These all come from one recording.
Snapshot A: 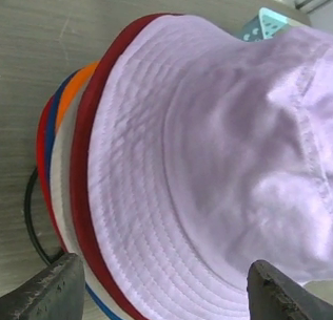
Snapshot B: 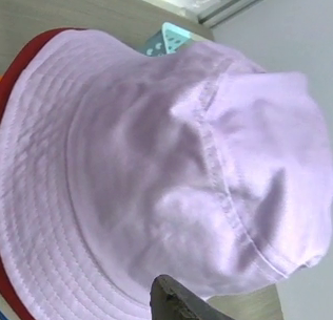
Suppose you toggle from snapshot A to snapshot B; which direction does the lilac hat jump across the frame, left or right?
left
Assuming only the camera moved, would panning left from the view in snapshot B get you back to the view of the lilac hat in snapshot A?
yes
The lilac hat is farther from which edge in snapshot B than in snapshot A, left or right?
right
